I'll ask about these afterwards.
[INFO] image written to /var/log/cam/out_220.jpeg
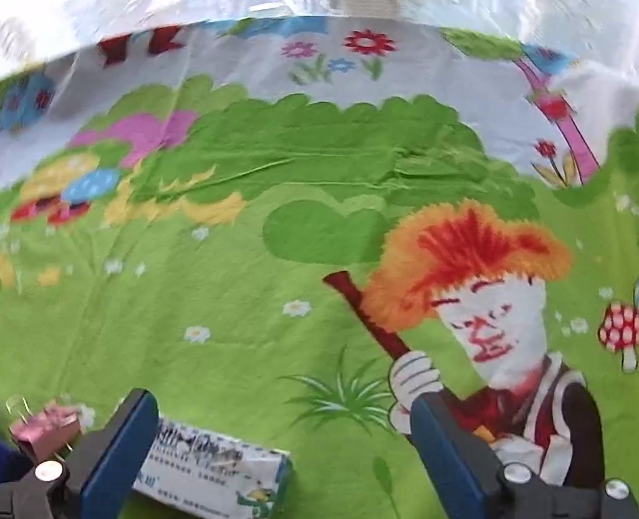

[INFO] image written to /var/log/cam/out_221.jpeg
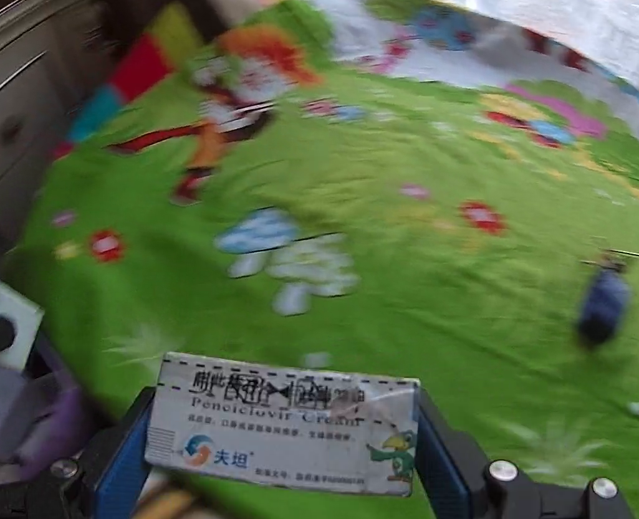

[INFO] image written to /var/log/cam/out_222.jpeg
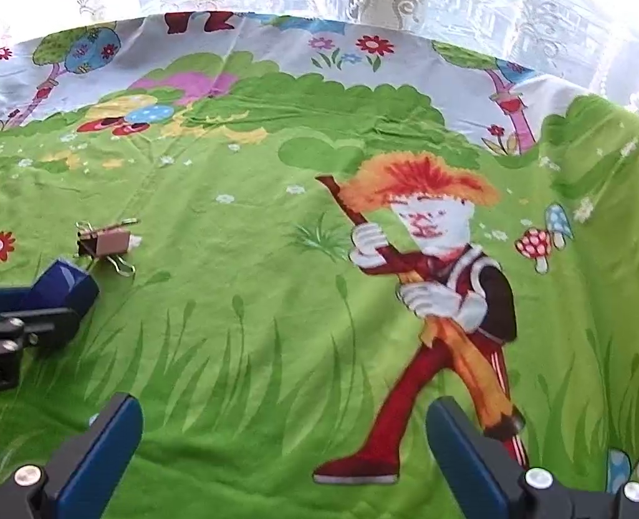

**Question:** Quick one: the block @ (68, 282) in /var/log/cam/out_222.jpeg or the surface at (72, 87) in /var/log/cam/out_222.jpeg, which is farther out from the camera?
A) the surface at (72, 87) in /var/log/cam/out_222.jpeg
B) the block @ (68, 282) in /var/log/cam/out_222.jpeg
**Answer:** A

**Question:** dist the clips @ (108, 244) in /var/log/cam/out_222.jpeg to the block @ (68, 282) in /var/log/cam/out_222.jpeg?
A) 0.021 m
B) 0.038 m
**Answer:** B

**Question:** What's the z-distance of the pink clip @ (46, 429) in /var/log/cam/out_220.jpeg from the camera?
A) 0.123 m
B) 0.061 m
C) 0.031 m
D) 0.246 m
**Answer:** A

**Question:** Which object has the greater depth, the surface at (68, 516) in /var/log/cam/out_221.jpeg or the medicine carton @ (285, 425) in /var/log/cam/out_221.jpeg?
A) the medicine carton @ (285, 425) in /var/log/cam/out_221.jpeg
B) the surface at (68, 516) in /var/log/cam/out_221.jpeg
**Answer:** A

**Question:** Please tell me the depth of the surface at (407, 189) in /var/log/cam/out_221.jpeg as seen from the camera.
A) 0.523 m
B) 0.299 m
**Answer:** B

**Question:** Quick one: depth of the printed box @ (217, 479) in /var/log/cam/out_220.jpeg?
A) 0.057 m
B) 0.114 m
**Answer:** B

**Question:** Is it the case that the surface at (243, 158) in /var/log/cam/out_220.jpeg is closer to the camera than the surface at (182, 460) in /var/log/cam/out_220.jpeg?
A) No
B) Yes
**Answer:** A

